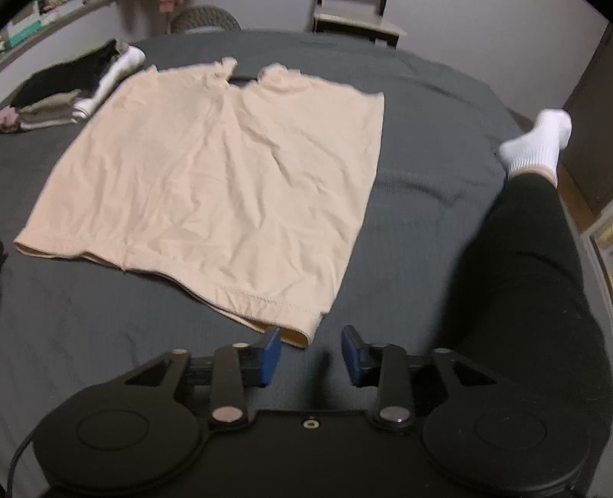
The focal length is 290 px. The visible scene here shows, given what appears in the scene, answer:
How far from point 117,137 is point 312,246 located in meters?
0.27

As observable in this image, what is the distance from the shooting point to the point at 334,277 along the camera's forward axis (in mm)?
204

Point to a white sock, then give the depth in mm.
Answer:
[540, 142], 282 mm

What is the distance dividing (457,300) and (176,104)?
0.38 metres

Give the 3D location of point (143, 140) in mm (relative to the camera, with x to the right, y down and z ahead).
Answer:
(-187, -137, 245)

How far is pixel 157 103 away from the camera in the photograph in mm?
280

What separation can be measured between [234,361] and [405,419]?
0.05m

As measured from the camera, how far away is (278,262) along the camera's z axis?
20.3cm

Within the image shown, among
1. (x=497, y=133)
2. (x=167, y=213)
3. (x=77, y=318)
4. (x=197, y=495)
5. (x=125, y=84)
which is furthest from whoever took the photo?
(x=497, y=133)

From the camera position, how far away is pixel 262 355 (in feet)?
0.32

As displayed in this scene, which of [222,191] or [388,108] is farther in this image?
[388,108]

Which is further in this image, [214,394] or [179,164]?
[179,164]

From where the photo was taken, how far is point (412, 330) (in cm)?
19.5

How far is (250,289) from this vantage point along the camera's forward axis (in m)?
0.19

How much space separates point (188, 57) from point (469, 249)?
515mm

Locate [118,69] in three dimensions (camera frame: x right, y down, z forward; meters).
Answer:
(-0.309, -0.310, 0.281)

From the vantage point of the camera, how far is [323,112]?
30.2 centimetres

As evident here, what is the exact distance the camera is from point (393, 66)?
1.413 feet
